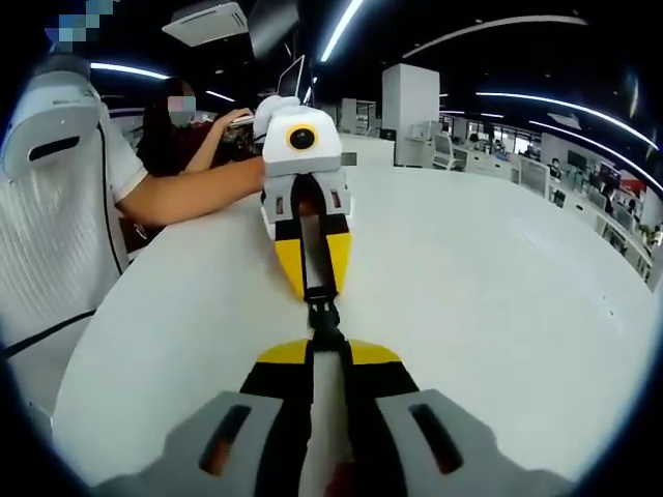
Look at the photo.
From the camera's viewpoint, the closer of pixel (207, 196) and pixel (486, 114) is pixel (207, 196).
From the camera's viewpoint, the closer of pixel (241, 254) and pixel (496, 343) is pixel (496, 343).
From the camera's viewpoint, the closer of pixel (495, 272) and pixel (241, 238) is pixel (495, 272).
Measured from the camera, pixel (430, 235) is 0.255 m away.
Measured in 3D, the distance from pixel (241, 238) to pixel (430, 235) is 0.234 m.
